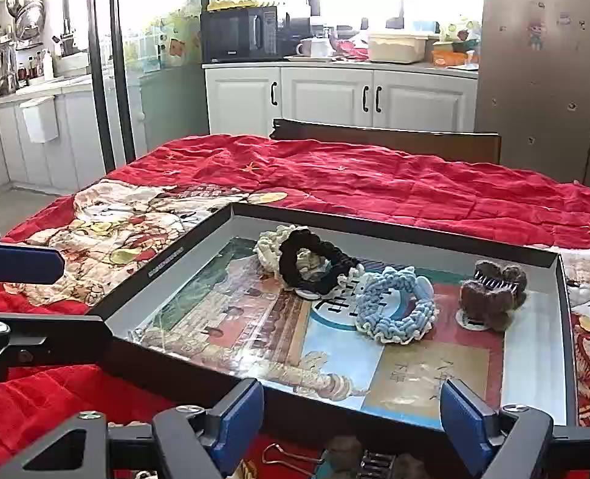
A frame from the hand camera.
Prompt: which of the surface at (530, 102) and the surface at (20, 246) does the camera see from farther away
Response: surface at (530, 102)

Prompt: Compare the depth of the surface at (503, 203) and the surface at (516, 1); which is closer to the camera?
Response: surface at (503, 203)

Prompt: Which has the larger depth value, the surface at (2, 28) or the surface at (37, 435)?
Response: surface at (2, 28)

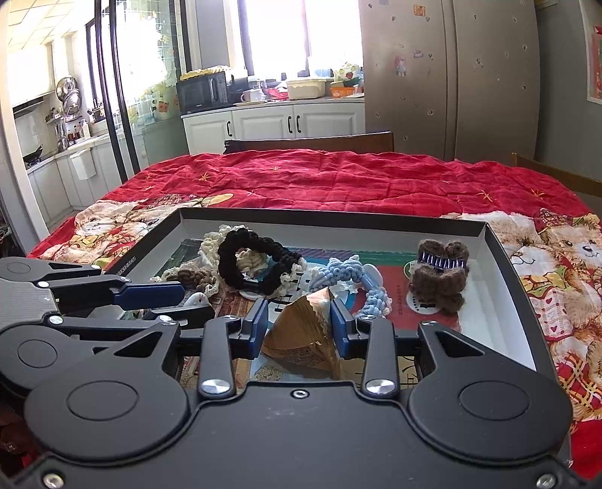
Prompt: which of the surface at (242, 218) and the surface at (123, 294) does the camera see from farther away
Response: surface at (242, 218)

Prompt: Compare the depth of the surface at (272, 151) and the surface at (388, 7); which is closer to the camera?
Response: surface at (272, 151)

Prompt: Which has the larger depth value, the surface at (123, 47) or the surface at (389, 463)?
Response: surface at (123, 47)

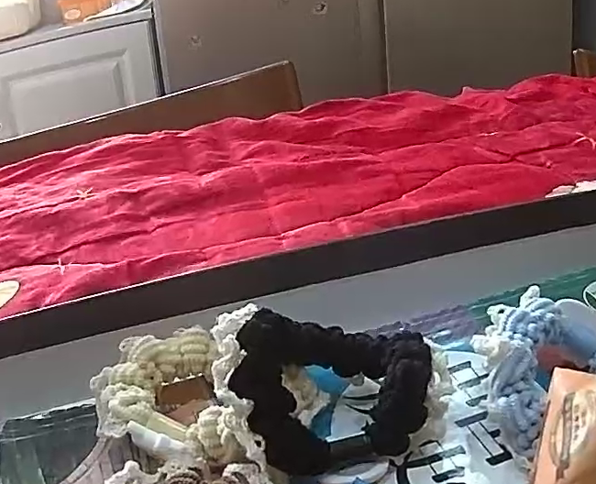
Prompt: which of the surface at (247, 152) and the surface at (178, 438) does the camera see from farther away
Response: surface at (247, 152)

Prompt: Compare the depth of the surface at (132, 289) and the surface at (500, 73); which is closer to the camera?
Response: surface at (132, 289)

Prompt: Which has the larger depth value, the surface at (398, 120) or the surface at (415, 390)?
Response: surface at (398, 120)

